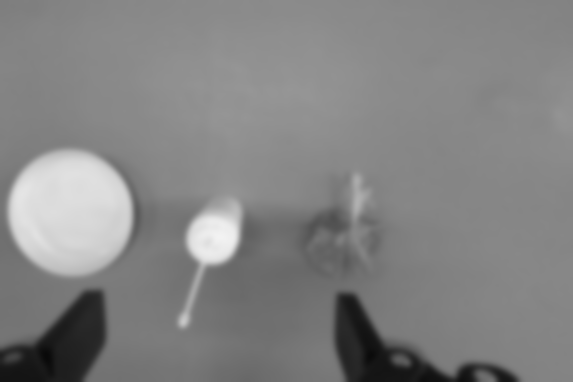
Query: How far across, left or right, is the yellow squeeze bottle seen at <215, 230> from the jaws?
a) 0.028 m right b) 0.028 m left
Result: b)
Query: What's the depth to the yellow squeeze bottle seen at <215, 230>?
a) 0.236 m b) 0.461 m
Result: b)
